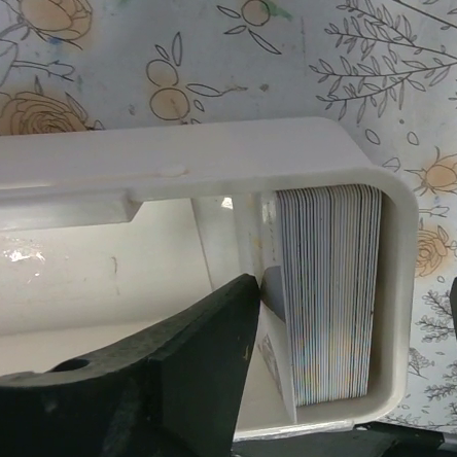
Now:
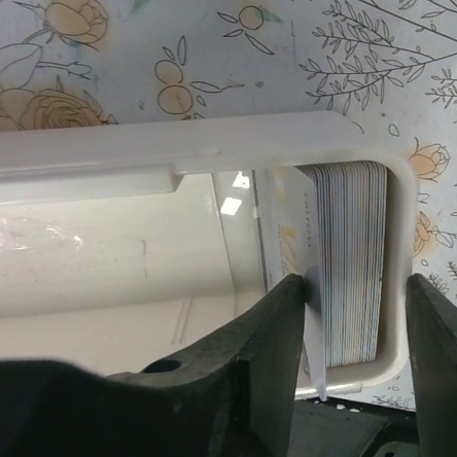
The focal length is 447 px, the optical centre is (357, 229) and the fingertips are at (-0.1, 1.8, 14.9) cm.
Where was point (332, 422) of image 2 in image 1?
[339, 440]
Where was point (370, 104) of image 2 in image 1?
[387, 110]
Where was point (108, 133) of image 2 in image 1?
[78, 143]
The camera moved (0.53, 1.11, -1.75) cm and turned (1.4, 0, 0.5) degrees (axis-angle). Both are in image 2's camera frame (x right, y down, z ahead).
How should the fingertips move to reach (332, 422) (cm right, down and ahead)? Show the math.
In image 1: (339, 440)
Lens distortion: small
With the camera's turn undone = (339, 440) rotated by (-1.4, 0, -0.5) degrees = (341, 454)
Parallax in y = 454 − 422 = 32 px
Pixels from centre = 454 − 229 = 225 px
Depth = (focal length × move down − pixels from centre × move ahead) / parallax = (447 × 1.11 − 225 × (-1.75)) / 32 = (496.17 − (-393.75)) / 32 = 889.92 / 32 = 27.8 cm
Right of the camera = (x − centre x) × depth / focal length = (332 − 357) × 27.8 / 447 = -1.6 cm
Down from the camera = (y − centre y) × depth / focal length = (422 − 229) × 27.8 / 447 = 12.0 cm
Offset = (right, down, depth) − fingertips = (-1.6, 12.0, 27.8) − (-0.1, 1.8, 14.9) = (-1.5, 10.2, 12.9) cm
Is that point where the fingertips would close? no
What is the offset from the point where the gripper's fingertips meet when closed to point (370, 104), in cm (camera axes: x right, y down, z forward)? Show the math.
In image 1: (387, 110)
Lens distortion: small
With the camera's turn undone = (387, 110) rotated by (-1.4, 0, -0.5) degrees = (386, 121)
Parallax in y = 121 − 104 = 17 px
Pixels from centre = 121 − 229 = -108 px
Depth = (focal length × move down − pixels from centre × move ahead) / parallax = (447 × 1.11 − (-108) × (-1.75)) / 17 = (496.17 − 189) / 17 = 307.17 / 17 = 18.1 cm
Right of the camera = (x − centre x) × depth / focal length = (370 − 357) × 18.1 / 447 = 0.5 cm
Down from the camera = (y − centre y) × depth / focal length = (104 − 229) × 18.1 / 447 = -5.1 cm
Offset = (right, down, depth) − fingertips = (0.5, -5.1, 18.1) − (-0.1, 1.8, 14.9) = (0.6, -6.9, 3.2) cm
Is that point where the fingertips would close? no
